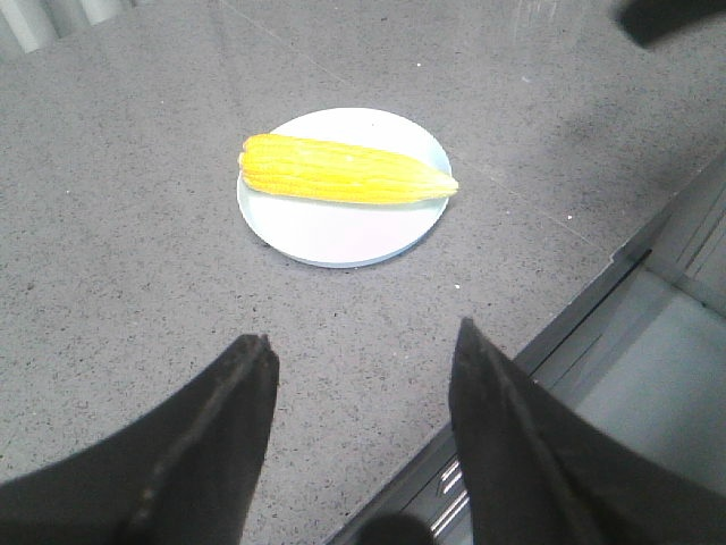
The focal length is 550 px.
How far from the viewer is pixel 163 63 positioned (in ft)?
2.076

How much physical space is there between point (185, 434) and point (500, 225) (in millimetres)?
408

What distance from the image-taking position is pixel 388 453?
1.145ft

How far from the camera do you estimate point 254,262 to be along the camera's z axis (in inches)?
17.59

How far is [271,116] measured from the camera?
56.4 cm

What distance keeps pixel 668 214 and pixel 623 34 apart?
245 millimetres

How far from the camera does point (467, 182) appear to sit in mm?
492

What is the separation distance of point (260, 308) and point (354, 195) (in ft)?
0.383

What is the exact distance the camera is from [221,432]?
8.8 cm

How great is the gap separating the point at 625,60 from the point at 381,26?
270 millimetres

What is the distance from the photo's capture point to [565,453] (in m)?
0.076

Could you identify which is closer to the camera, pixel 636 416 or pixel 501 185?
pixel 501 185

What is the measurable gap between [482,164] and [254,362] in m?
0.431

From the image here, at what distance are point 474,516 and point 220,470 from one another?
1.91 inches

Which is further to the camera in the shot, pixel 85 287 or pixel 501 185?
pixel 501 185

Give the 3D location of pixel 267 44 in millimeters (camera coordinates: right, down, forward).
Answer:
(-112, -234, 646)

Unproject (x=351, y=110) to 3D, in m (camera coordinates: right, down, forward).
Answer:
(-0.012, -0.130, 0.531)

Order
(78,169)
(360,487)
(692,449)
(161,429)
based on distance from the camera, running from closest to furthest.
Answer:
(161,429) < (360,487) < (78,169) < (692,449)

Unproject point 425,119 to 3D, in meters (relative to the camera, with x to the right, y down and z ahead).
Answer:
(0.061, -0.125, 0.548)

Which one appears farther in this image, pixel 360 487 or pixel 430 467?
pixel 430 467

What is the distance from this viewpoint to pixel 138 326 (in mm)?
416

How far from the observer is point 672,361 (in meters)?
1.268

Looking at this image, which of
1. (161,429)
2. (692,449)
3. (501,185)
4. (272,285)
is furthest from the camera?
(692,449)
